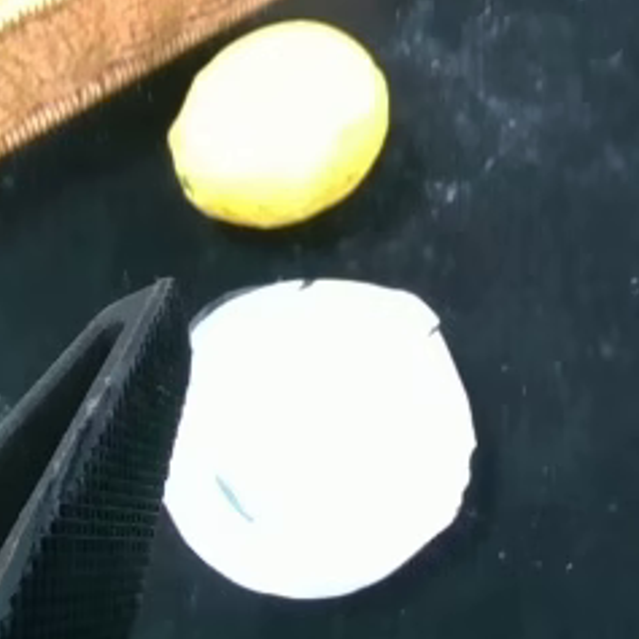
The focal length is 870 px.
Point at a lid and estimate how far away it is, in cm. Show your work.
Position in the image: (324, 440)
Opposite edges: (300, 597), (350, 280)
Size in pixels = sqrt((350 - 300)^2 + (597 - 280)^2) = 321 px
Physical size: about 10.5 cm
Distance from the camera = focal length * physical size / size in pixels = 870 * 10.5 / 321 = 28.5 cm
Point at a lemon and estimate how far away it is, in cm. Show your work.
Position in the image: (281, 122)
Opposite edges: (198, 208), (360, 46)
Size in pixels = sqrt((360 - 198)^2 + (208 - 46)^2) = 229 px
Physical size: about 8.0 cm
Distance from the camera = focal length * physical size / size in pixels = 870 * 8.0 / 229 = 30.4 cm
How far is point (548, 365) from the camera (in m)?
0.332
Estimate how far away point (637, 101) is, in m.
0.380
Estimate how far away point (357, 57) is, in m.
0.305
